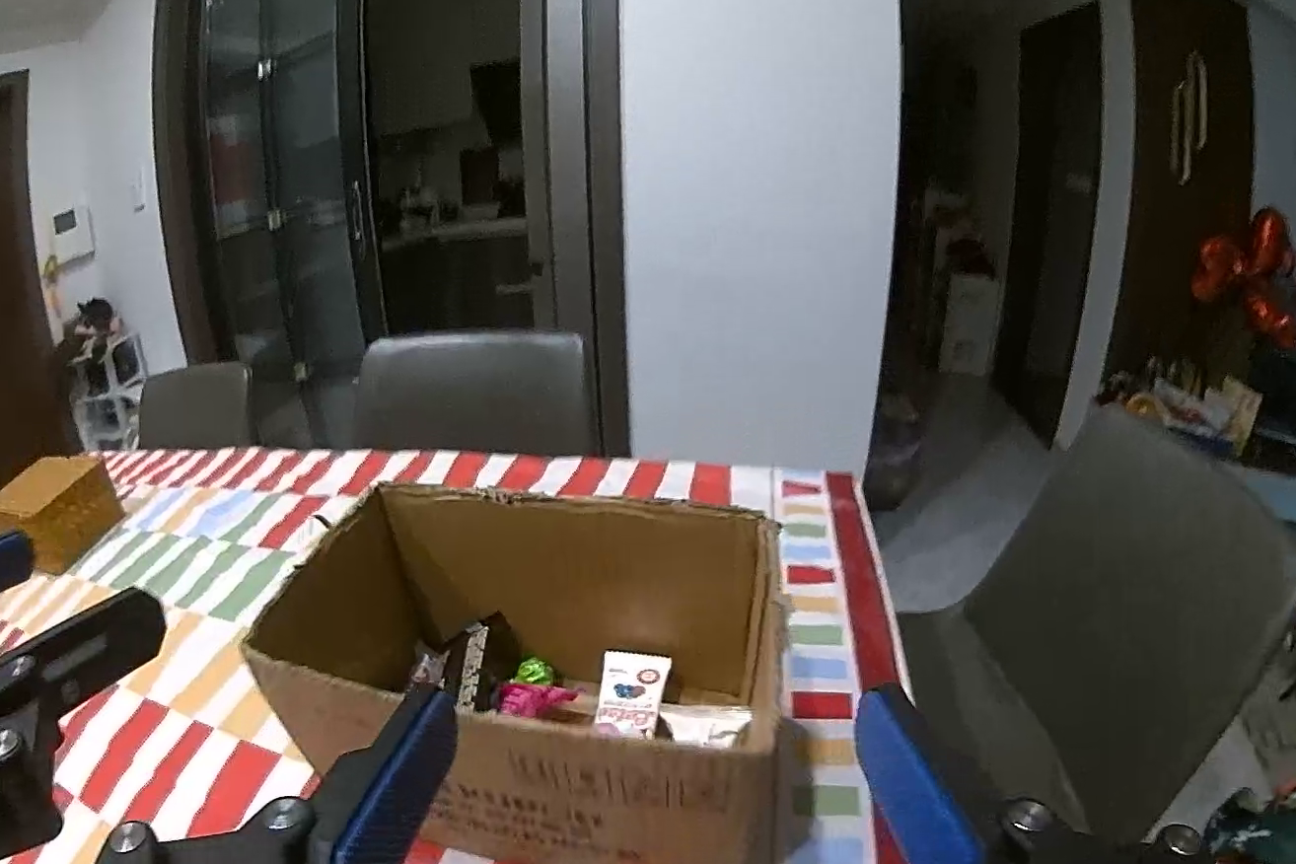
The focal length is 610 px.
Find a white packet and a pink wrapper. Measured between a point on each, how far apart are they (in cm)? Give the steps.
White packet: at (633, 691), depth ≈ 34.1 cm
Pink wrapper: at (535, 696), depth ≈ 34.8 cm
Gap in the image plane ≈ 6.0 cm
Depth gap = 34.8 - 34.1 = 0.7 cm
Distance = sqrt(gap in the image plane^2 + depth gap^2) = sqrt(6.0^2 + 0.7^2) = 6.0 cm
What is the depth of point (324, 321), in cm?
161.0
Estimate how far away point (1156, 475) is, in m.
0.481
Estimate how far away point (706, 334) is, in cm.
136.0
